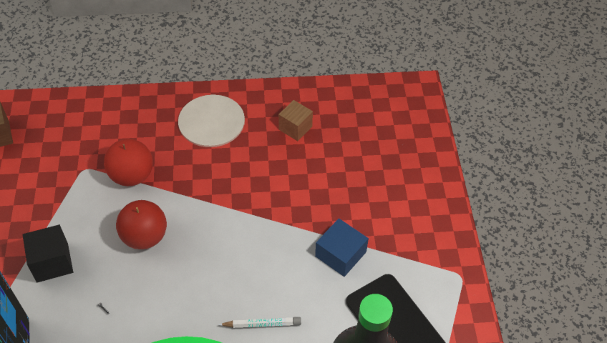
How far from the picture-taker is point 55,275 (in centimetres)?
107.1

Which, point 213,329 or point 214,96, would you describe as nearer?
point 213,329

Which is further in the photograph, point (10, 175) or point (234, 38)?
point (234, 38)

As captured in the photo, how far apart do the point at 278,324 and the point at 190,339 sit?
11.6 centimetres

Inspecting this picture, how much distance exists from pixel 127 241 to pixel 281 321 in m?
0.235

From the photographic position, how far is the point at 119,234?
1074mm

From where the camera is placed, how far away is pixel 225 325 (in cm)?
103.1

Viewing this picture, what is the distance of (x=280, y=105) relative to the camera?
4.148 ft

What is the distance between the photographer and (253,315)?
1.048 m

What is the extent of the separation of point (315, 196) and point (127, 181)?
0.272 metres

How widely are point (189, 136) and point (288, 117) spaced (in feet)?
0.512

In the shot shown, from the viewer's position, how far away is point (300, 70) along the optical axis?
8.466 feet

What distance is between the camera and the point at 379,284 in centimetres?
106.9

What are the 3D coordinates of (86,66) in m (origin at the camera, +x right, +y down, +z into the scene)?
(-0.705, -0.341, 2.574)

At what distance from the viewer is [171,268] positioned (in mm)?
1087

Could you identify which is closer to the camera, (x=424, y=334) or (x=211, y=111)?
(x=424, y=334)

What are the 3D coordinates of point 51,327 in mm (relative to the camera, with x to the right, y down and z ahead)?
(-329, 204, 1033)
